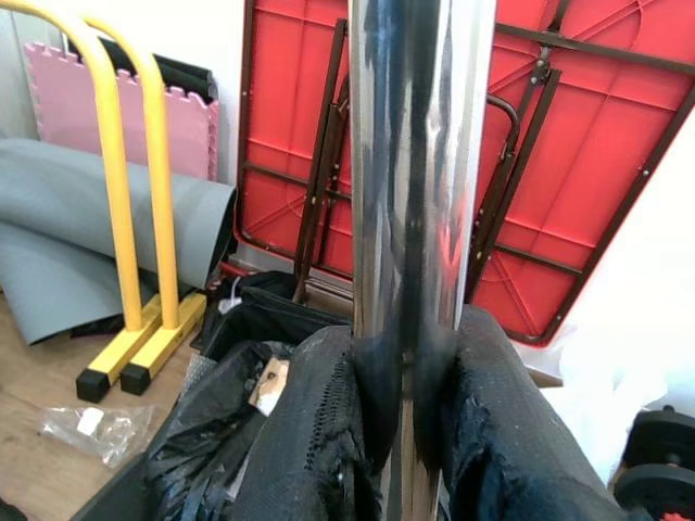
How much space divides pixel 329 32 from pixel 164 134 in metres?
0.393

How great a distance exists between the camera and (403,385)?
0.074 m

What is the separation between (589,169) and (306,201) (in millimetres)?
593

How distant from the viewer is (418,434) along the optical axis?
0.077 m

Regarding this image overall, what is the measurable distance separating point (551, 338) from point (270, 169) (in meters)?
0.785

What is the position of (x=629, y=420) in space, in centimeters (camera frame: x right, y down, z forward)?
(55.8, 33.0, 87.8)

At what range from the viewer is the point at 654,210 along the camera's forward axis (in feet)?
3.063

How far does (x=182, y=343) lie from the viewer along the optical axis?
1.147 meters

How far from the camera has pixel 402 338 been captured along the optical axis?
71 millimetres

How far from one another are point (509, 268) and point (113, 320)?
3.224ft

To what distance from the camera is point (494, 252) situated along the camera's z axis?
39.51 inches

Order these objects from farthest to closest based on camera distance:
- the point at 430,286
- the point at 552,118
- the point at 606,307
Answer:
1. the point at 606,307
2. the point at 552,118
3. the point at 430,286

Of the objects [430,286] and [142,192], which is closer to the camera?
[430,286]

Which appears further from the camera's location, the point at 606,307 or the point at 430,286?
the point at 606,307

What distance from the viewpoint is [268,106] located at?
102.2 centimetres

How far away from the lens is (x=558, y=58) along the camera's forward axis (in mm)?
805

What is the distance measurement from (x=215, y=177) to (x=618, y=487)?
118.3 cm

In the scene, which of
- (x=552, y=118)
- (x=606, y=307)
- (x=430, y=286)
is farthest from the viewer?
(x=606, y=307)

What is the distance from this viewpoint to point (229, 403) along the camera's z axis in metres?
0.772

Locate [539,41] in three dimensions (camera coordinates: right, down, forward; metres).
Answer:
(0.345, -0.388, 0.799)

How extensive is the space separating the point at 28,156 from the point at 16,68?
0.399 m

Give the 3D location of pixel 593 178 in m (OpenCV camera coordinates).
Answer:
(0.486, -0.153, 0.877)
